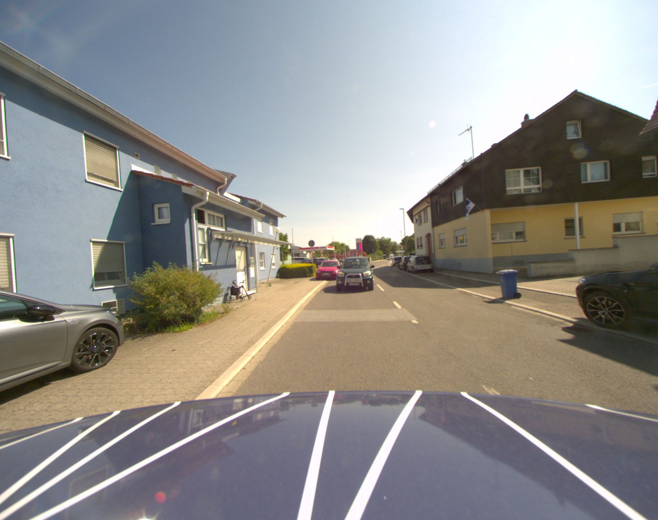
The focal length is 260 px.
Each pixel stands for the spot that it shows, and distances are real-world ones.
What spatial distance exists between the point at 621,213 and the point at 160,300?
969 inches

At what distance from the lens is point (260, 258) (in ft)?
62.3

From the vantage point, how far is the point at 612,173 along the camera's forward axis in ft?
50.7

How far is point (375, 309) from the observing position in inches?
333

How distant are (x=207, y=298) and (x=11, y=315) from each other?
12.3 ft

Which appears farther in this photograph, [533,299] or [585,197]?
[585,197]

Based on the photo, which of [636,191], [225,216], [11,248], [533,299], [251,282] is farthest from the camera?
[636,191]

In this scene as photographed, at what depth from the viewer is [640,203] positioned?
51.4 feet

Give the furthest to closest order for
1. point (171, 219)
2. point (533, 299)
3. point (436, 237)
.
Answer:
point (436, 237)
point (533, 299)
point (171, 219)

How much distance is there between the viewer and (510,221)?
1742 cm

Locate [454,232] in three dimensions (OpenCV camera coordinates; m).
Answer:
(10.40, -2.29, 21.17)

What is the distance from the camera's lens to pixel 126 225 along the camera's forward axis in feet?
25.2

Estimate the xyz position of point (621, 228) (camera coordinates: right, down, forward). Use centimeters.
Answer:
(1847, -198, 1601)

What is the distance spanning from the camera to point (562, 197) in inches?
617

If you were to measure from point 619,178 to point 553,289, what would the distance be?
1209cm

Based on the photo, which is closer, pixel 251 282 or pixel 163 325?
pixel 163 325

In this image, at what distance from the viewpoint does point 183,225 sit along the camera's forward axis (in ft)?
26.0

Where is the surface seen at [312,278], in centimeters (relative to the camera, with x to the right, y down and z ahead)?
(-138, 158, 2111)

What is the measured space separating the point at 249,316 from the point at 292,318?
1.40m

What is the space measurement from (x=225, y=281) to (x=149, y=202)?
3.68 metres

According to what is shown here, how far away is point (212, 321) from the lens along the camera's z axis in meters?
7.15

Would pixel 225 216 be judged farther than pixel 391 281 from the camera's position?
No

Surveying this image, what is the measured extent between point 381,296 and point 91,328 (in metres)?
9.32
